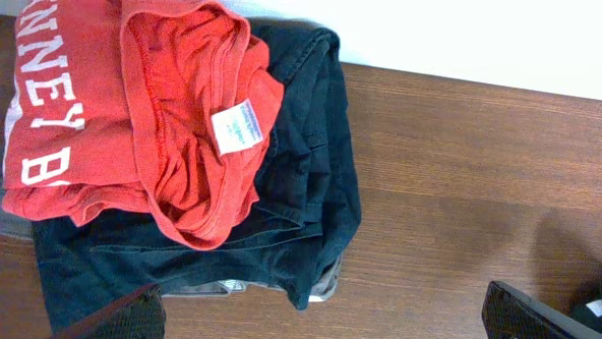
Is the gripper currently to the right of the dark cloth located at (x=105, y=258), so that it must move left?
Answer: yep
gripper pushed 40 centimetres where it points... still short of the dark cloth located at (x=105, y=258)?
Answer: nope
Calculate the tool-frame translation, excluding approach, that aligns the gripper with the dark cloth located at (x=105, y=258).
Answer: 18.5 centimetres to the left, 10.4 centimetres down
